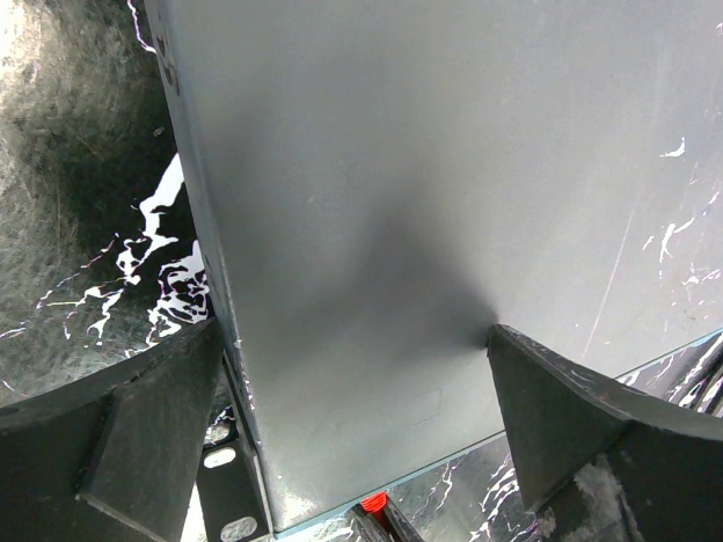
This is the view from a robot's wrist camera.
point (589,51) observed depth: 4.6 inches.
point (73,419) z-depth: 2.7 inches.
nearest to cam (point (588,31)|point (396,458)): Point (588,31).
